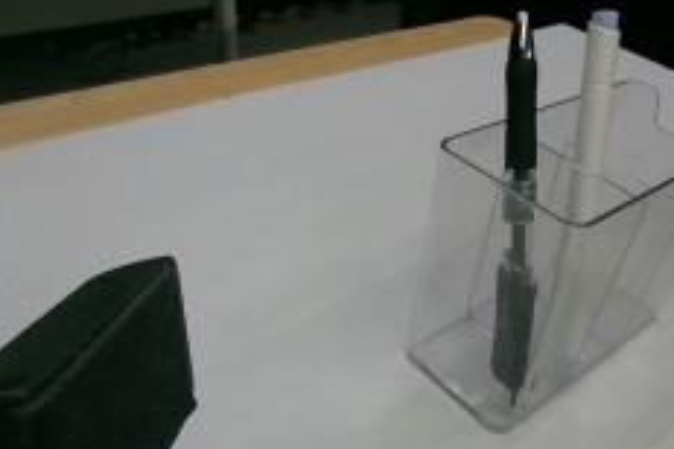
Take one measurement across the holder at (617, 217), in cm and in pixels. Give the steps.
True span ≈ 15.5 cm
Edge pixels: (418, 366), (655, 120)
Span in pixels = √((655 - 418)² + (366 - 120)²) = 342 px
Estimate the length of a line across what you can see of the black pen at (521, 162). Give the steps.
True span ≈ 13.3 cm
Edge pixels: (510, 392), (528, 25)
Span in pixels = √((528 - 510)² + (392 - 25)²) = 367 px
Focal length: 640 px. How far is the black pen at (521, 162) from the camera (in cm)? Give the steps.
Distance = focal length · true span / span in pixels = 640 · 13.3 / 367 = 23.2 cm
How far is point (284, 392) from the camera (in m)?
0.260
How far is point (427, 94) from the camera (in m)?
0.495
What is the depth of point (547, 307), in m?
0.212
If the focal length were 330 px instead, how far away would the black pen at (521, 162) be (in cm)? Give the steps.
Distance = focal length · true span / span in pixels = 330 · 13.3 / 367 = 12.0 cm
